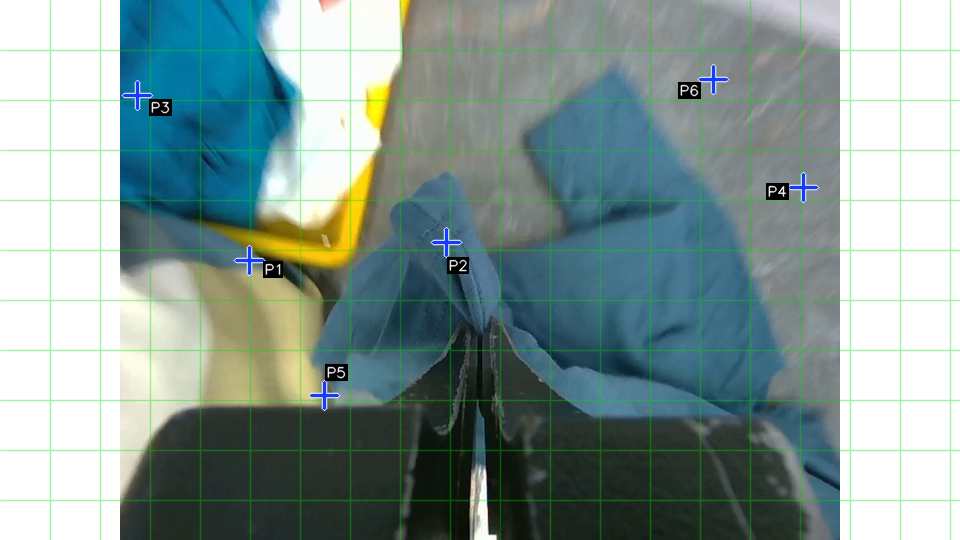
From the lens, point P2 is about 14.4 cm away.
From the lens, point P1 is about 27.2 cm away.
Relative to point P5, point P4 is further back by 17.7 cm.
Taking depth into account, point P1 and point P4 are 55.4 cm apart.
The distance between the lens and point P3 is 24.0 cm.
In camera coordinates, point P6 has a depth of 45.9 cm.
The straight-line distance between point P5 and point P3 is 21.3 cm.
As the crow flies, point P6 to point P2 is 44.8 cm.
